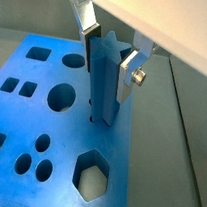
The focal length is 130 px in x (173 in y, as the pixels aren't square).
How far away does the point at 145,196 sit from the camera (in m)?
0.181

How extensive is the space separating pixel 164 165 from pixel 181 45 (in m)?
0.182

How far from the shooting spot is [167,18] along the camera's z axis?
0.063m

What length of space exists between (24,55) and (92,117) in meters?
0.170

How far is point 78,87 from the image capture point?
204 mm

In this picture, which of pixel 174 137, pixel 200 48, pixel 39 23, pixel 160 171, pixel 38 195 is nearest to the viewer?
pixel 200 48

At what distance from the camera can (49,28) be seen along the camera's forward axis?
1.128ft

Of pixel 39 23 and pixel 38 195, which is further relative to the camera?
pixel 39 23

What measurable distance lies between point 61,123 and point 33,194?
0.068 m

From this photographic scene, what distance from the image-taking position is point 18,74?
0.213 m

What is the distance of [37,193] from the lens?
133mm

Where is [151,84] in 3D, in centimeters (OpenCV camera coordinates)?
(11.4, -3.2, 28.5)

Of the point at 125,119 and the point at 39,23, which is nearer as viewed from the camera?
the point at 125,119

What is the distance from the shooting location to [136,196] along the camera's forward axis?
7.11 inches

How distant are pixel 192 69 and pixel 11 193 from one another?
34.2cm

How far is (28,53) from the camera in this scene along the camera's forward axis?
24.4 centimetres

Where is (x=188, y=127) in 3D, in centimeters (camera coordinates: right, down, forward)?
(16.2, 3.3, 23.1)

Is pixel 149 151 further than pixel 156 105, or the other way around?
pixel 156 105

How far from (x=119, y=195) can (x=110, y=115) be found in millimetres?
69

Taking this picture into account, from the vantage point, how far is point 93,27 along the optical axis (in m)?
0.129

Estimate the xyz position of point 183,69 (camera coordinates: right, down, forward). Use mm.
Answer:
(187, -57, 285)

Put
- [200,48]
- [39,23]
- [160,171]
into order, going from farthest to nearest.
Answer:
[39,23] > [160,171] > [200,48]

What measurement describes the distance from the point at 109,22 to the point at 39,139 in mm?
256
